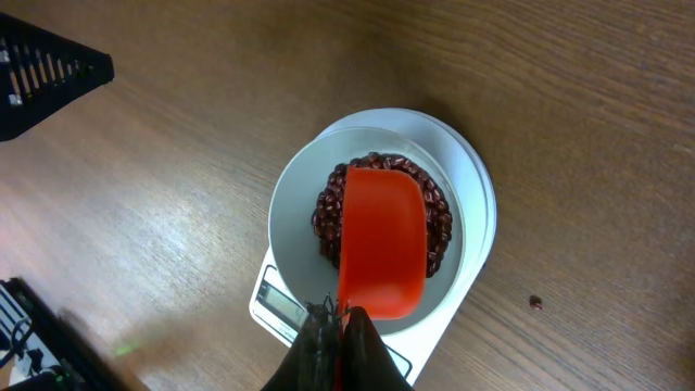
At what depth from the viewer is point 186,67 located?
366 millimetres

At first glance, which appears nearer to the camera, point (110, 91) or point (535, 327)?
point (535, 327)

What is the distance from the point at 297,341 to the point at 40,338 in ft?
1.828

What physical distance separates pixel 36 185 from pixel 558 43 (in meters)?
0.636

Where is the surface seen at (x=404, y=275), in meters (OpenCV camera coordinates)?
(0.018, 0.024, 0.103)

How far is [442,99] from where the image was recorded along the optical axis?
0.262m

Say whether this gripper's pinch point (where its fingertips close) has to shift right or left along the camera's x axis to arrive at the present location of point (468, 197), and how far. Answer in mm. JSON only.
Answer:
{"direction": "right", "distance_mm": 77}

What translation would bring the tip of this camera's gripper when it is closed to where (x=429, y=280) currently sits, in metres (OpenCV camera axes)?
(0.050, 0.016, 0.112)

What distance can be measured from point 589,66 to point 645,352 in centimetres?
18.3

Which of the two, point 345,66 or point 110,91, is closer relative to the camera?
point 345,66

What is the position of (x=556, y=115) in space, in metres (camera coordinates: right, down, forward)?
(0.141, -0.052, 0.233)

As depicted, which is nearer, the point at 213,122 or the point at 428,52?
the point at 428,52

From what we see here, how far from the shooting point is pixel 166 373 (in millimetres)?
392

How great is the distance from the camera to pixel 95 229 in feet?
1.436

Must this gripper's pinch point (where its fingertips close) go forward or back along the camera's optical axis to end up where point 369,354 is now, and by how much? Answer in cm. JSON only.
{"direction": "back", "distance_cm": 2.9}

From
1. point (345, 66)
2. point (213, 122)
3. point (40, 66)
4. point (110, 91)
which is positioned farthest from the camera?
point (110, 91)

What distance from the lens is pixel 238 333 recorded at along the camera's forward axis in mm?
348

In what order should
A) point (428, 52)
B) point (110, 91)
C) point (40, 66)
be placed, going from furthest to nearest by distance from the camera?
1. point (110, 91)
2. point (428, 52)
3. point (40, 66)

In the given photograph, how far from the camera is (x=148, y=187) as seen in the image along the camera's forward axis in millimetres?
395

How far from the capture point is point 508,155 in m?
0.245

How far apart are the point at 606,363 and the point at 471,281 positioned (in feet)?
0.316

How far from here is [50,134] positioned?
1.549 ft

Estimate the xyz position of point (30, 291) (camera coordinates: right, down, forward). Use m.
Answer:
(-0.452, 0.140, 0.504)

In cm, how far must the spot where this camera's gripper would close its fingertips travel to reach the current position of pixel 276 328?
23.8

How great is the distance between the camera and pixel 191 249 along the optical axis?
0.370 metres

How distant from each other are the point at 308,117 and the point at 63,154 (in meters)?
0.374

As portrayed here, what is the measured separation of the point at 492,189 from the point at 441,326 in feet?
0.334
